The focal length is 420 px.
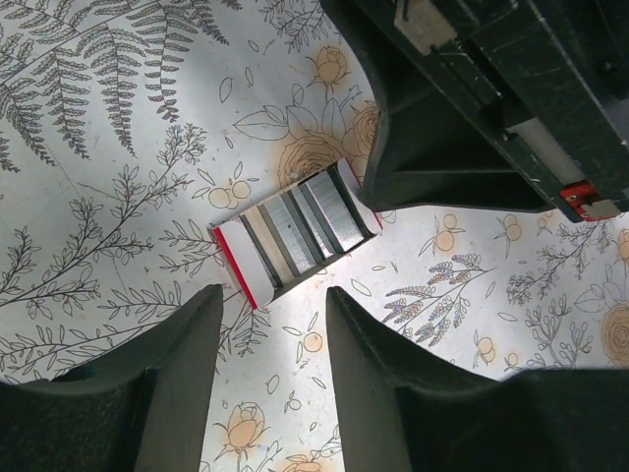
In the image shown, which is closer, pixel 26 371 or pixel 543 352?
pixel 26 371

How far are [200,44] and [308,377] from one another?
0.156 meters

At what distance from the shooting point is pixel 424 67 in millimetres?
99

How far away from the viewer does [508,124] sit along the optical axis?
10.4 cm

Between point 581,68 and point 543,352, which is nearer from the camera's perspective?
point 581,68

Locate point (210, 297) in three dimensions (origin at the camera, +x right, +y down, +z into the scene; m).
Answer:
(-0.032, 0.019, 0.126)

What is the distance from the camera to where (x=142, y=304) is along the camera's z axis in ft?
0.543

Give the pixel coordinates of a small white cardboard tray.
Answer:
[234,252]

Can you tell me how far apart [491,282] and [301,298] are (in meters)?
0.111

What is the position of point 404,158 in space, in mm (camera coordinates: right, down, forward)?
(32, -28, 155)

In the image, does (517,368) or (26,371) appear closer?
(26,371)

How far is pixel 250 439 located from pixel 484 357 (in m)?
0.130

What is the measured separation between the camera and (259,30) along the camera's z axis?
0.645 ft

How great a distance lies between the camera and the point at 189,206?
0.176 m

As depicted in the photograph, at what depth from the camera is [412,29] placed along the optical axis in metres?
0.087

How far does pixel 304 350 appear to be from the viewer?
0.191 m

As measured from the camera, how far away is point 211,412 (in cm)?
17.2

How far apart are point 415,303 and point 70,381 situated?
0.176 meters
